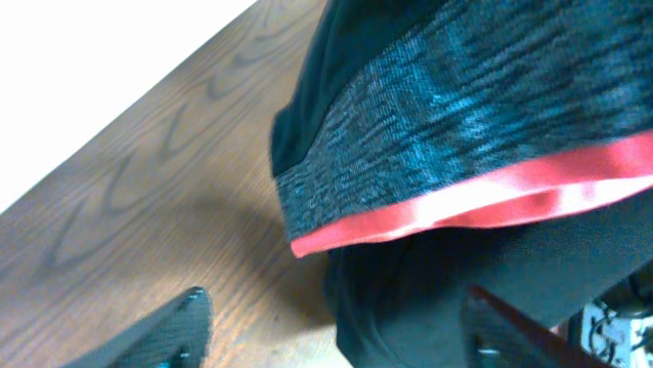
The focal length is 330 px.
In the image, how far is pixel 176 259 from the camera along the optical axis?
1.407ft

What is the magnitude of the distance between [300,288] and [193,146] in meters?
0.271

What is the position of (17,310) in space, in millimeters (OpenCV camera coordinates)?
(-349, 142, 374)

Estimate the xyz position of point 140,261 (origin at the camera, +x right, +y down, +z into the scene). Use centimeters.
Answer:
(-23.6, 9.9, 42.0)

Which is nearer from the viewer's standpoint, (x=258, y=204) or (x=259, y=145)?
(x=258, y=204)

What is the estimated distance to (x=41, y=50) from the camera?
0.371 m

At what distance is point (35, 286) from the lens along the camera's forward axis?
1.272 ft

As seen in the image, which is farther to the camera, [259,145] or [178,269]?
[259,145]

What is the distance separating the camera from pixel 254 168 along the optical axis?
0.513m

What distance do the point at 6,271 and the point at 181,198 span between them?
0.678 feet

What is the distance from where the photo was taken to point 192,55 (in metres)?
0.603

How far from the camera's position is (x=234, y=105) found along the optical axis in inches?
22.27

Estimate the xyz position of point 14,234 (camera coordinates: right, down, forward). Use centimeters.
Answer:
(-38.7, 6.2, 41.1)

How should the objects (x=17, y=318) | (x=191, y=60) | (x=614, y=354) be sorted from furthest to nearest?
(x=191, y=60)
(x=614, y=354)
(x=17, y=318)

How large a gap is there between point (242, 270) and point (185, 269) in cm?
7.1

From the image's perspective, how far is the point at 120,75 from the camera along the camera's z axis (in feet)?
1.583

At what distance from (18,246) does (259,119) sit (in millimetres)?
357

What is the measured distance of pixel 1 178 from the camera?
1.313 ft

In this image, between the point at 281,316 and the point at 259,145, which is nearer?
the point at 281,316

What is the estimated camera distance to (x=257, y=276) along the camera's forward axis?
0.437 m

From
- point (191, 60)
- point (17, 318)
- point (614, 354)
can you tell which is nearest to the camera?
point (17, 318)

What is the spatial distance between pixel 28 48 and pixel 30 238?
0.738 ft

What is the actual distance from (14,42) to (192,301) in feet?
1.406
